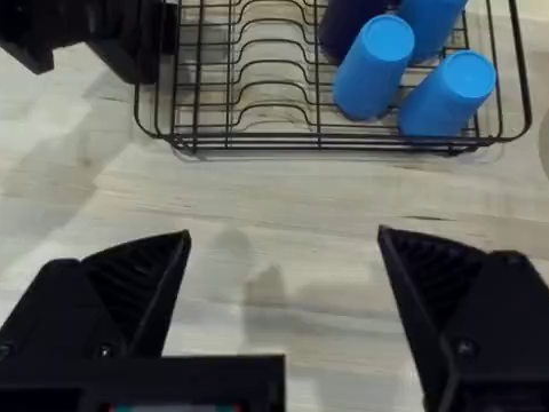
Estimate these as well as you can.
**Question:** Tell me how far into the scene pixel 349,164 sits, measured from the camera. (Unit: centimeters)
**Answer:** 50.4 cm

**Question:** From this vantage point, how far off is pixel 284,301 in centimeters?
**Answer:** 46.8 cm

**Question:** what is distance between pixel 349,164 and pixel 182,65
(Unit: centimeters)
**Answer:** 24.2 cm

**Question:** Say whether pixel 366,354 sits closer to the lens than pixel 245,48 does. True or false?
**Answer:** True

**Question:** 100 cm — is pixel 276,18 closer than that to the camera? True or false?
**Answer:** True

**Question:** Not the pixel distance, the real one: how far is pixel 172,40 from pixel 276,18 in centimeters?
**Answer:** 13.9 cm

